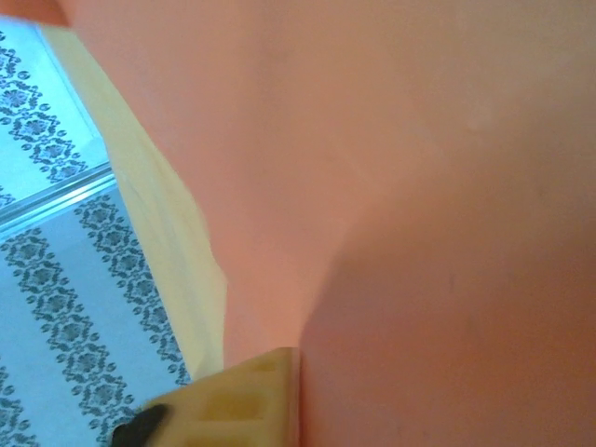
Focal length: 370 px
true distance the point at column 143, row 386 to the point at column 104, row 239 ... 0.285 meters.
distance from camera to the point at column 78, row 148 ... 0.665 meters.
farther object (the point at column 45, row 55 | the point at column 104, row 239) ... The point at column 104, row 239.
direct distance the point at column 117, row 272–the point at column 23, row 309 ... 0.160 meters.
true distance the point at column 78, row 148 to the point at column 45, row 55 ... 0.189 meters.
